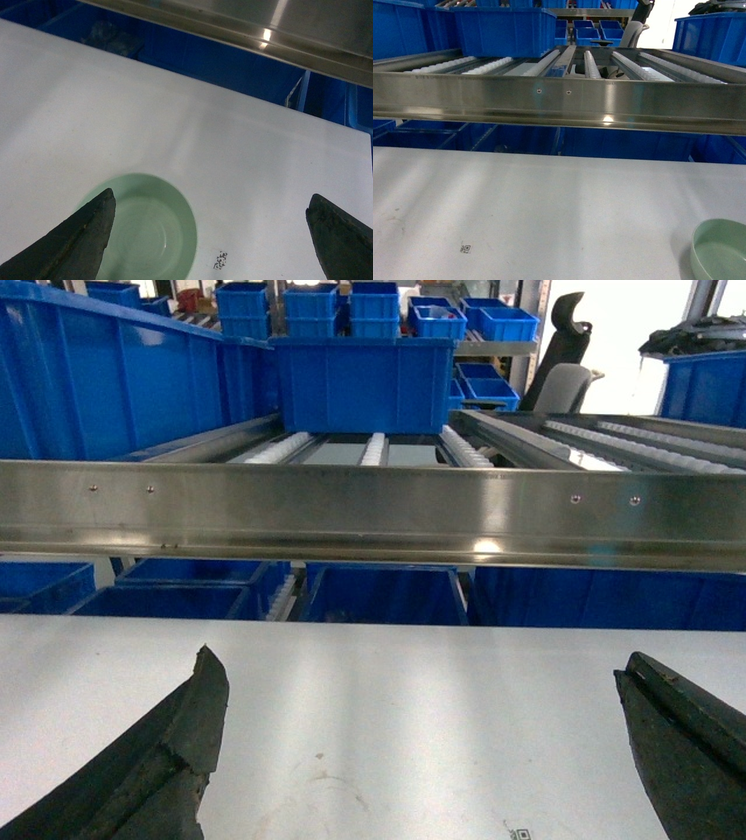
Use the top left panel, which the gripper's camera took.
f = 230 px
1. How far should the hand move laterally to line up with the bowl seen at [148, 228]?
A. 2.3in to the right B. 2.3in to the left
B.
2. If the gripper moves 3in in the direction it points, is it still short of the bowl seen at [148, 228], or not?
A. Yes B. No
A.
